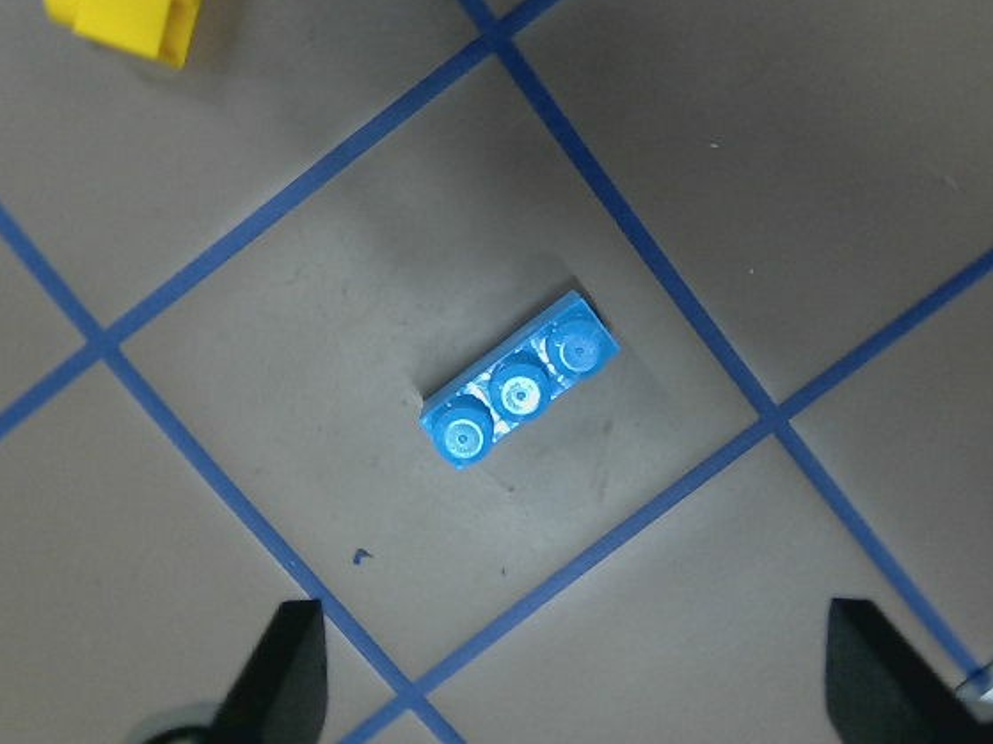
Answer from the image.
the blue block physical width ... 0.038 metres
physical length of the blue block ... 0.097 metres
sensor-to-blue block distance ... 0.384 metres
